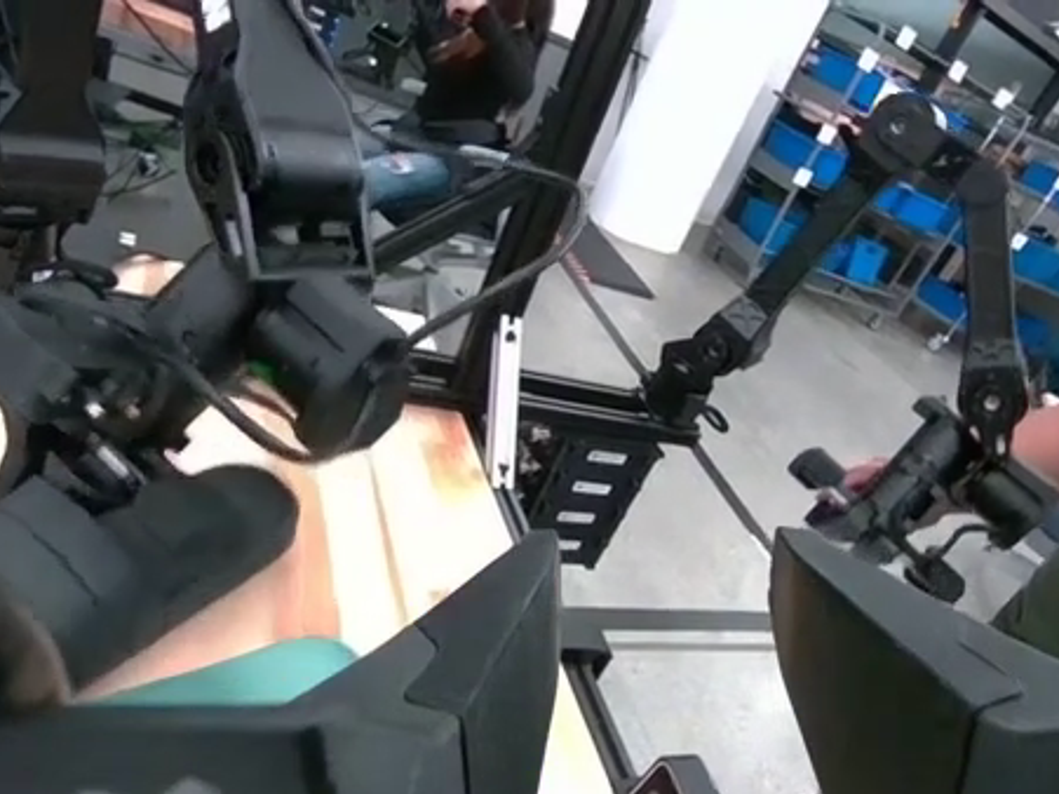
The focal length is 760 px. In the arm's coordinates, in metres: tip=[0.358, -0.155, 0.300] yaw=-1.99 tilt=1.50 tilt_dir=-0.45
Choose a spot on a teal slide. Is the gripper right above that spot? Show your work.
Teal slide: at (275, 673)
Where the gripper would land: below the image
Error right in the image: about -0.077 m
Error up in the image: about 0.213 m
Image right, in the arm's axes = (cos(yaw), sin(yaw)) = (cos(-1.99), sin(-1.99)) = (-0.407, -0.913)
Image up, in the arm's axes = (-sin(yaw), cos(yaw)) = (0.913, -0.407)
Move = error right * image right + error up * image up = -0.077 * (-0.407, -0.913) + 0.213 * (0.913, -0.407) = (0.226, -0.016) m
Goal = tip + move = (0.358, -0.155) + (0.226, -0.016) = (0.584, -0.171) m
Distance to move = sqrt(0.226^2 + (-0.016)^2) = 0.227 m
Lined up (within 0.02 m)? 0.227 >= 0.02, so no
